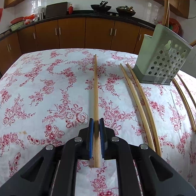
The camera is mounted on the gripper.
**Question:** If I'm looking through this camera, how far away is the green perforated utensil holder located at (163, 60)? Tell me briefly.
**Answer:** Depth: 15.0 cm.

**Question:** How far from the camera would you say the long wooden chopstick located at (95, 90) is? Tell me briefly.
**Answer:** Maybe 16.3 cm.

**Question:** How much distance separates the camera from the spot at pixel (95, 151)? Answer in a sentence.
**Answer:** It's about 10.2 cm away.

